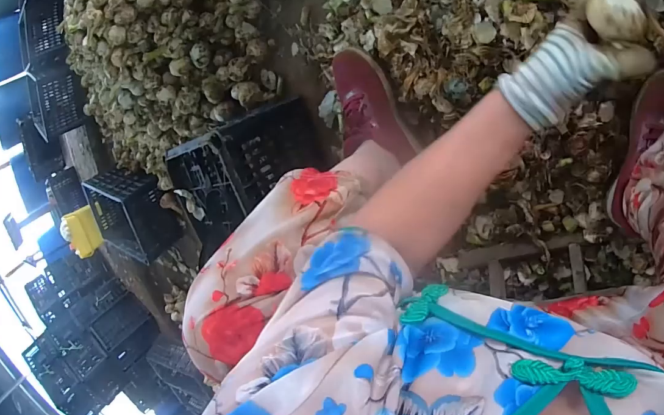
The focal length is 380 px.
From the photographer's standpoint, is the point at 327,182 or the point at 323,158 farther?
the point at 323,158

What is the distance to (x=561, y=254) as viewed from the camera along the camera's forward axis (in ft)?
1.760

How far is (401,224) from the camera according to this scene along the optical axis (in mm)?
311

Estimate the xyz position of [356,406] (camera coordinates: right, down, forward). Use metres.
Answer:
(0.006, 0.094, 0.159)

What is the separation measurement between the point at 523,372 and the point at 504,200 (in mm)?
452

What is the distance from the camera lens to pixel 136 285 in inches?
97.48

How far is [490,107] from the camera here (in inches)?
10.66

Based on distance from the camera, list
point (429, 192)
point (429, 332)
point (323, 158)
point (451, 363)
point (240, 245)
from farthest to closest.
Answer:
point (323, 158)
point (240, 245)
point (429, 192)
point (429, 332)
point (451, 363)

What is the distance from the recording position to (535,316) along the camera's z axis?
20.2 cm

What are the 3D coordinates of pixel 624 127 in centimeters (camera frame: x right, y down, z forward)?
(40.2, -10.6, 39.5)

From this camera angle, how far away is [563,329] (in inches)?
7.30

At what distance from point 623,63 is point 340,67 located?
0.431 metres

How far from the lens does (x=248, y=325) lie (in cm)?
33.4

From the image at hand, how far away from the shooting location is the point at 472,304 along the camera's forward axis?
0.760 feet

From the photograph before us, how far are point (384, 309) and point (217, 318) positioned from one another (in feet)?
0.569

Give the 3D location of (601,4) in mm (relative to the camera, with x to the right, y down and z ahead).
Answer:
(188, -149, 189)

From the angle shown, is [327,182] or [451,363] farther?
[327,182]

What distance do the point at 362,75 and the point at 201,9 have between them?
508 mm

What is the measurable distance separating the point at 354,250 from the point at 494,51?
0.353 metres

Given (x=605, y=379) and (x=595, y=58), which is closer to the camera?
(x=605, y=379)

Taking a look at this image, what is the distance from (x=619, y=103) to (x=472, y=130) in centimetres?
30.3

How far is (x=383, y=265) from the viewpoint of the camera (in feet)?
0.896

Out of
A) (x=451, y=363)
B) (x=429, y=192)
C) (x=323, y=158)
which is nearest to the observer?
(x=451, y=363)
